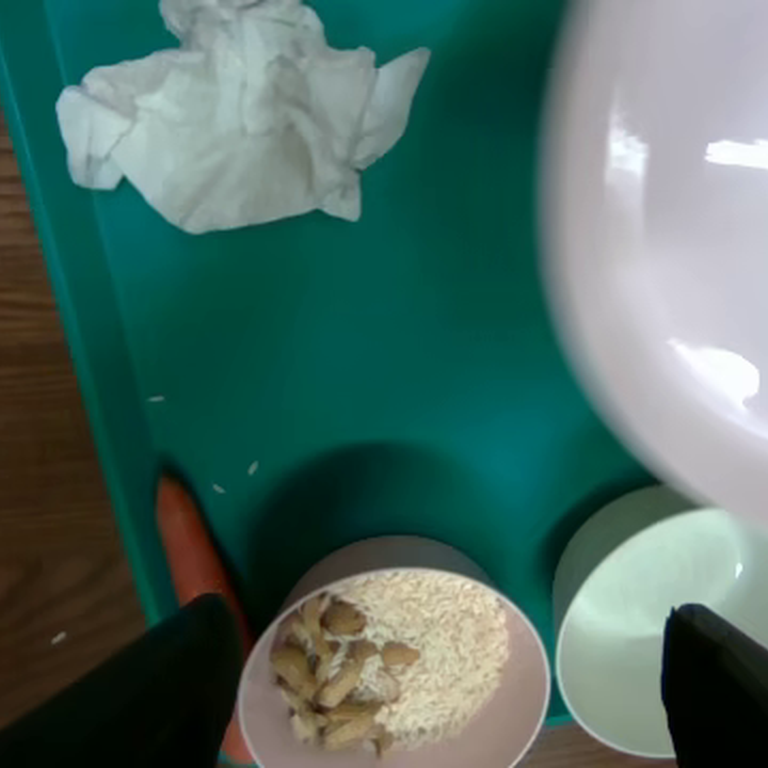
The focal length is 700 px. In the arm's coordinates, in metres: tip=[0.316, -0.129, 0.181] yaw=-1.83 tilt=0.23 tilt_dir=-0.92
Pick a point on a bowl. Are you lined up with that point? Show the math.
Bowl: at (658, 555)
Where the gripper would land: (385, 345)
Error right in the picture: about 0.116 m
Error up in the picture: about -0.093 m
Picture right, in the arm's axes = (cos(yaw), sin(yaw)) = (cos(-1.83), sin(-1.83)) = (-0.256, -0.967)
Picture up, in the arm's axes = (-sin(yaw), cos(yaw)) = (0.967, -0.256)
Move = error right * picture right + error up * picture up = 0.116 * (-0.256, -0.967) + (-0.093) * (0.967, -0.256) = (-0.120, -0.088) m
New position = tip + move = (0.316, -0.129) + (-0.120, -0.088) = (0.196, -0.217) m
Distance to move = sqrt((-0.120)^2 + (-0.088)^2) = 0.149 m
Lined up (within 0.02 m)? 0.149 >= 0.02, so no
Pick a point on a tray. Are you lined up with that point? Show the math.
Tray: at (316, 353)
Where the gripper would land: (385, 345)
Error right in the picture: about -0.026 m
Error up in the picture: about -0.003 m
Picture right, in the arm's axes = (cos(yaw), sin(yaw)) = (cos(-1.83), sin(-1.83)) = (-0.256, -0.967)
Picture up, in the arm's axes = (-sin(yaw), cos(yaw)) = (0.967, -0.256)
Move = error right * picture right + error up * picture up = -0.026 * (-0.256, -0.967) + (-0.003) * (0.967, -0.256) = (0.004, 0.026) m
New position = tip + move = (0.316, -0.129) + (0.004, 0.026) = (0.320, -0.103) m
Distance to move = sqrt(0.004^2 + 0.026^2) = 0.026 m
Lined up (within 0.02 m)? 0.026 >= 0.02, so no
